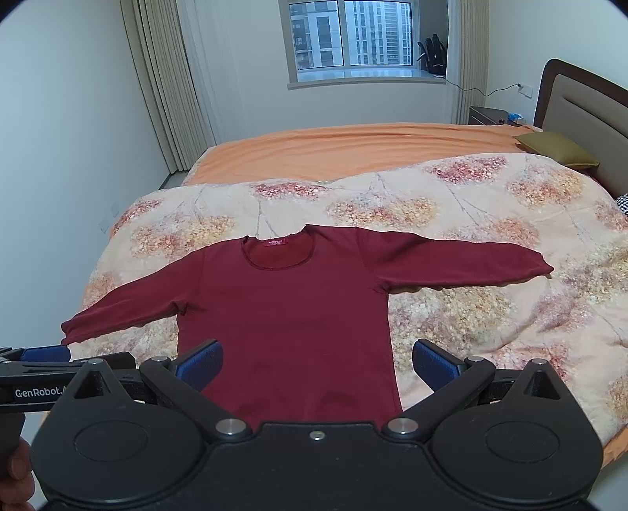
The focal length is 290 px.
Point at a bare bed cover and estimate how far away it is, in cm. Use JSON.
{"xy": [481, 187], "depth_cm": 75.0}
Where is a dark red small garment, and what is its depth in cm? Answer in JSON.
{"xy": [295, 309], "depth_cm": 55.4}
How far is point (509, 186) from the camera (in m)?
0.717
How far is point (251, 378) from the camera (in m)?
0.451
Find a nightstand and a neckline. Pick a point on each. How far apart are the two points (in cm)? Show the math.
Nightstand: pixel (482, 116), depth ≈ 179.5 cm
Neckline: pixel (306, 231), depth ≈ 69.0 cm
Difference in the image plane ≈ 173.1 cm
Depth difference = 179.5 - 69.0 = 110.5 cm
Total distance = sqrt(difference in the image plane^2 + depth difference^2) = sqrt(173.1^2 + 110.5^2) = 205.4 cm
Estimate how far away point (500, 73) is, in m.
1.791
